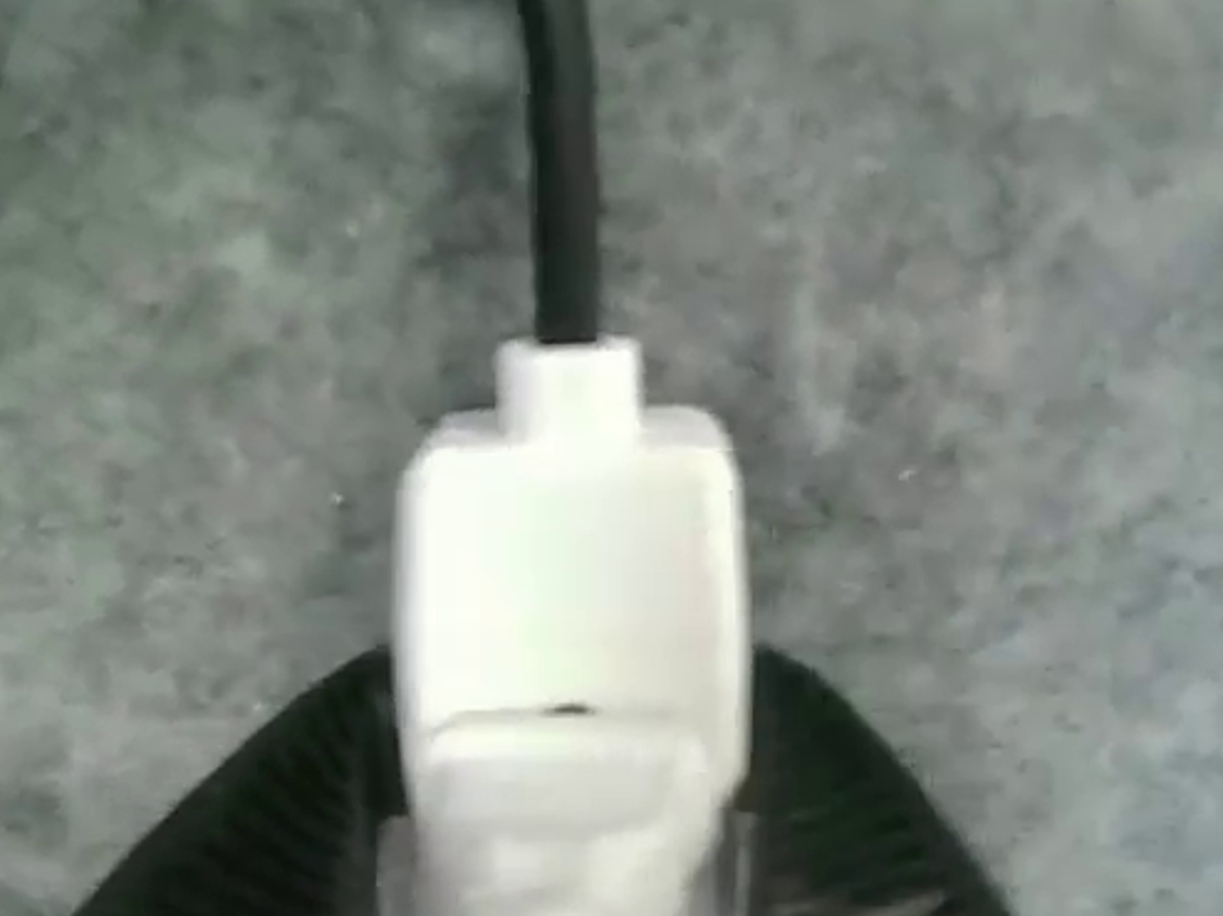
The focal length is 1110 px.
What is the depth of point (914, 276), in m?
0.099
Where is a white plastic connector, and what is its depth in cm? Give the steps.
Pixel: (570, 627)
Opposite edges: (399, 711), (746, 711)
Span in the image = 746 - 399 = 347 px
Real span: about 3.2 cm
Depth = focal length * real span / span in the image = 1110 * 3.2 / 347 = 10.2 cm
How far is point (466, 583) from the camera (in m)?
0.097
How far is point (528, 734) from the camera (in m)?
0.100
